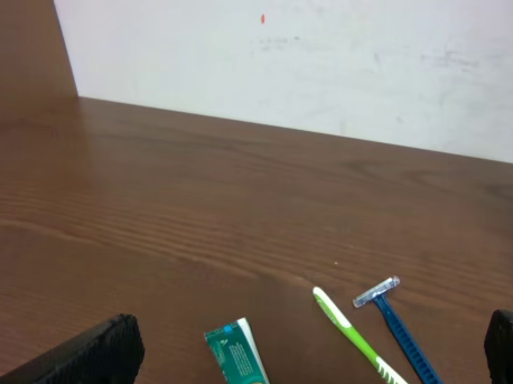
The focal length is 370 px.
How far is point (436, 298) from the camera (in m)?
0.329
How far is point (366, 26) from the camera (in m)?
0.516
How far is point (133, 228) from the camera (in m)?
0.375
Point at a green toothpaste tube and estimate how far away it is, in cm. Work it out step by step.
Location: (231, 342)
Endpoints: (223, 374), (259, 360)
Size in pixels = sqrt((259 - 223)^2 + (374 - 360)^2) = 39 px
True size ≈ 2.6 cm
Distance = focal length * true size / size in pixels = 370 * 2.6 / 39 = 24.7 cm
